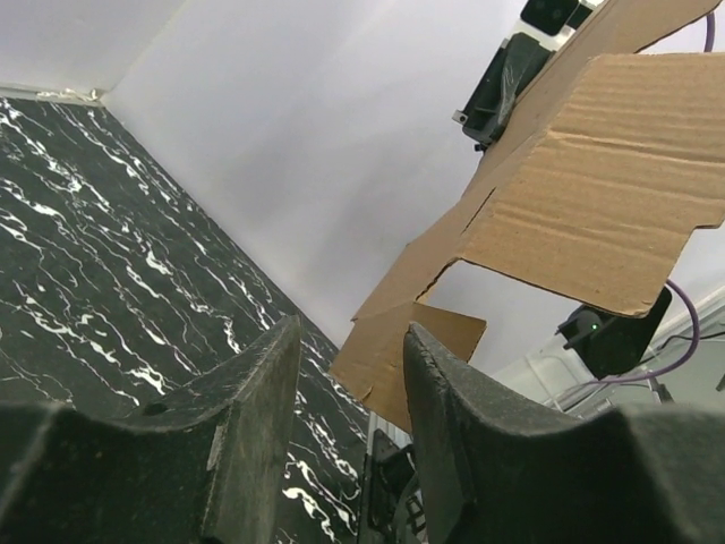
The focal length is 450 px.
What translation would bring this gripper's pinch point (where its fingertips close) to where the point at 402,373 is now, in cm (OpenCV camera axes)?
(1.9, 1.7, 1.2)

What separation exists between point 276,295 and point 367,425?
0.913 ft

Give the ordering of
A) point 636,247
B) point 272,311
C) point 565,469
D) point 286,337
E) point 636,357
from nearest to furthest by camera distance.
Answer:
1. point 565,469
2. point 636,247
3. point 286,337
4. point 636,357
5. point 272,311

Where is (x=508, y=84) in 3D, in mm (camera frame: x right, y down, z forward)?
(142, -176, 408)

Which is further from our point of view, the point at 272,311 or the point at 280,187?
the point at 280,187

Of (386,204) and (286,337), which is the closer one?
(286,337)

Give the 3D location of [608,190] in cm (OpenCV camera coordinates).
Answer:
(6.2, -2.1, 10.8)

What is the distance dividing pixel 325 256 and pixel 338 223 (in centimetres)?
6.8

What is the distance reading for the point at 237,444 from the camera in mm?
78

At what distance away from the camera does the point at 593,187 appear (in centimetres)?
11.0

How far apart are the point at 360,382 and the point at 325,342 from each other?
0.67 m

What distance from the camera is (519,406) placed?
77 mm

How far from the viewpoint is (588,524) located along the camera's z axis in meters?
0.04

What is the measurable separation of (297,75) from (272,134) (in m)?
0.11

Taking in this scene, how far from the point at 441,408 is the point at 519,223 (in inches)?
2.14

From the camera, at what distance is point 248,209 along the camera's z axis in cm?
83.4

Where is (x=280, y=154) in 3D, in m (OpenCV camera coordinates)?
(-0.135, -0.220, 0.811)

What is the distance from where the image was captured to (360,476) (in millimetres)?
630

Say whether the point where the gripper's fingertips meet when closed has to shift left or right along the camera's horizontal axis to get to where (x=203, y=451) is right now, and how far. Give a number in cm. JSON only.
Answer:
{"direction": "left", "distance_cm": 1.9}

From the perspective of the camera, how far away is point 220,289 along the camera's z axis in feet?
2.20

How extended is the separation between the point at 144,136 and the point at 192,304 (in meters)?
0.39

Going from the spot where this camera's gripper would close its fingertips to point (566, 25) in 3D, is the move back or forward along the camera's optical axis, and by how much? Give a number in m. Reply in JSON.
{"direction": "forward", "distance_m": 0.265}

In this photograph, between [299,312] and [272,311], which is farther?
[299,312]

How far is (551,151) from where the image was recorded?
0.392 feet

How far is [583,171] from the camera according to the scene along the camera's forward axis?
113 millimetres

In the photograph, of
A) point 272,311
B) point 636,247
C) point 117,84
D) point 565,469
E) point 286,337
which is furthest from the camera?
point 117,84

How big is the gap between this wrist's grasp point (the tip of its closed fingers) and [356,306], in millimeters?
730
